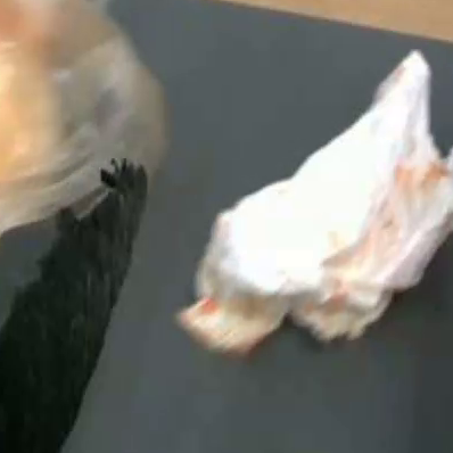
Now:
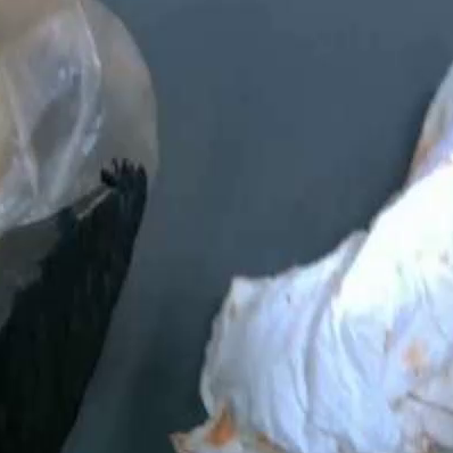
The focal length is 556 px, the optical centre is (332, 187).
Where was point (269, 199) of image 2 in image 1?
[243, 185]
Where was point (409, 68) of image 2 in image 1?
[341, 111]
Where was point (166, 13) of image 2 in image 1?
[170, 76]
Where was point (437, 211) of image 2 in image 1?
[347, 156]
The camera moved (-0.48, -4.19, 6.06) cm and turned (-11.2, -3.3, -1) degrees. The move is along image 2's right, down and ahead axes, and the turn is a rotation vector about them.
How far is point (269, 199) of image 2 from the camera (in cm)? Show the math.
In image 1: (243, 185)
Lens distortion: small
With the camera's turn undone = (243, 185) rotated by (11.2, 3.3, 1) degrees = (275, 74)
Shift in y = 74 − 199 = -125 px
Pixels from centre = 74 − 187 = -113 px
Depth = (focal length × move down − pixels from centre × move ahead) ÷ shift = (556 × (-4.19) − (-113) × 6.06) ÷ (-125) = (-2329.64 − (-684.78)) ÷ (-125) = -1644.86 ÷ (-125) = 13.2 cm
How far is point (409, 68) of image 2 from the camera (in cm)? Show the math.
In image 1: (341, 111)
Lens distortion: small, but non-square pixels can throw off triangulation
Depth ≈ 16.0 cm
